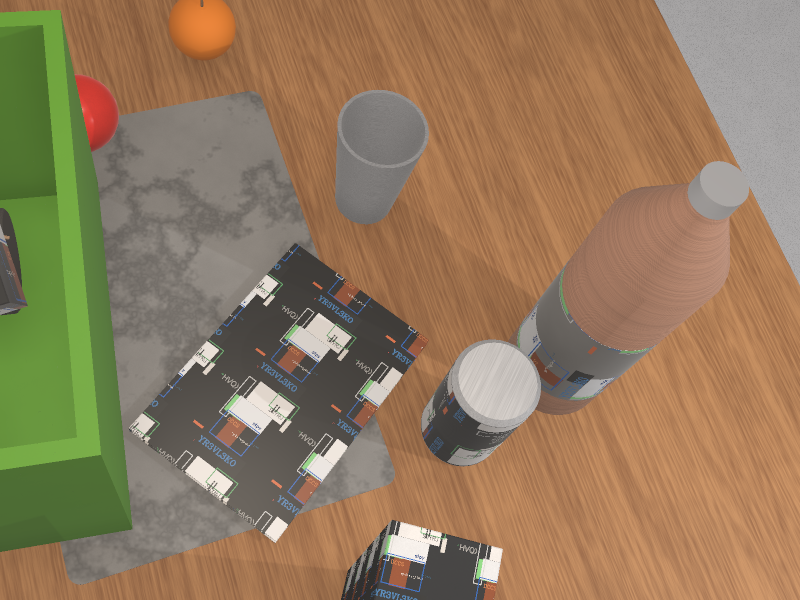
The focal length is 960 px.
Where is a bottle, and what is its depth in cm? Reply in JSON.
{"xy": [631, 284], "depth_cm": 60.0}
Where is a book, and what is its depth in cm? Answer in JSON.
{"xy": [280, 390], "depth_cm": 76.7}
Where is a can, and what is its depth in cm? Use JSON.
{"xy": [480, 402], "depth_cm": 67.2}
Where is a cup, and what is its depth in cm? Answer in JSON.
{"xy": [377, 140], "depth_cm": 82.5}
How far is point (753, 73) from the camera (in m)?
2.04
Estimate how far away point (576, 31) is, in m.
0.99
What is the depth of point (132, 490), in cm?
72.5
